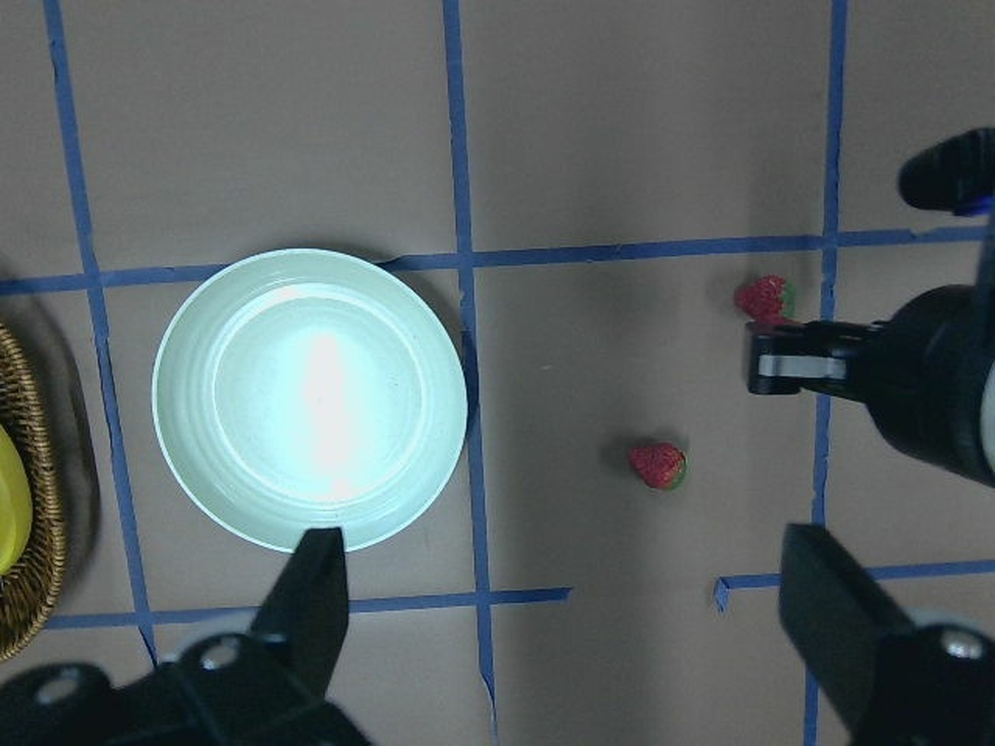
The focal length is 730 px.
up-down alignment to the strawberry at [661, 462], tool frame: 8.6 cm down
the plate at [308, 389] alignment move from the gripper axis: 15.0 cm to the left, 3.9 cm down
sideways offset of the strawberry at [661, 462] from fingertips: 8.0 cm to the right
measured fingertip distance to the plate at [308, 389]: 34.8 cm
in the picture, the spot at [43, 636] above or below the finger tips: below
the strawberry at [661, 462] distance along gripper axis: 30.6 cm
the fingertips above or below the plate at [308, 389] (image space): below
